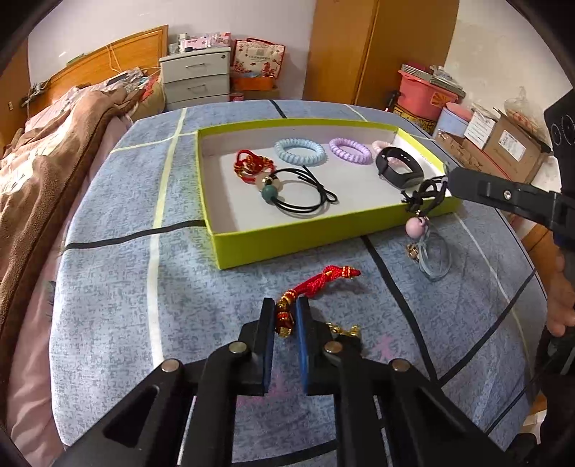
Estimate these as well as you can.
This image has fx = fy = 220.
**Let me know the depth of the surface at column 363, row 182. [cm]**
20.6 centimeters.

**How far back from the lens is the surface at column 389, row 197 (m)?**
Around 0.199 meters.

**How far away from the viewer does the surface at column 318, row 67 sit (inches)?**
The camera is 44.1 inches from the surface at column 318, row 67.

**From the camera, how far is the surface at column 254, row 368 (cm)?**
It's roughly 7.1 centimeters from the lens.

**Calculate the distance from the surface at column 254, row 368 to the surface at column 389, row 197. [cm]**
Somewhere around 19.6 centimeters.

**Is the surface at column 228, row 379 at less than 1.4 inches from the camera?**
no

